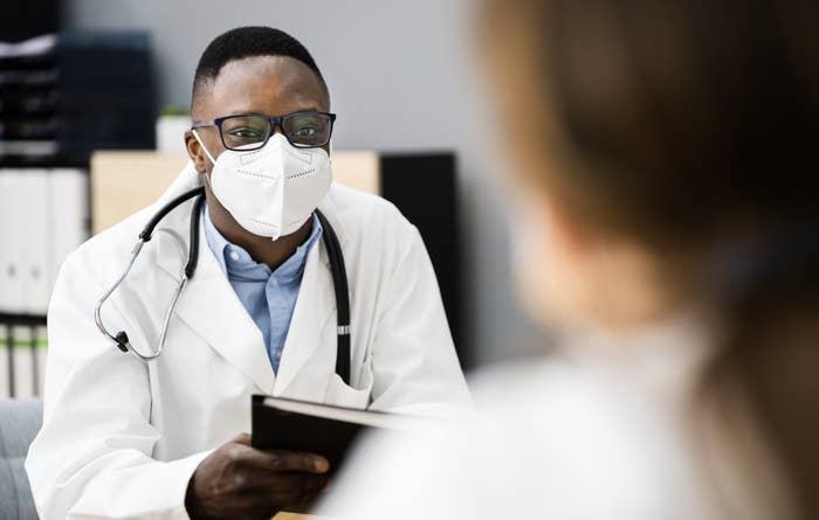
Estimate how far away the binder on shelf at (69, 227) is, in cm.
327.9
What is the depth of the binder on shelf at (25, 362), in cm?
319.9
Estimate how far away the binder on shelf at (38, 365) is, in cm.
320.3
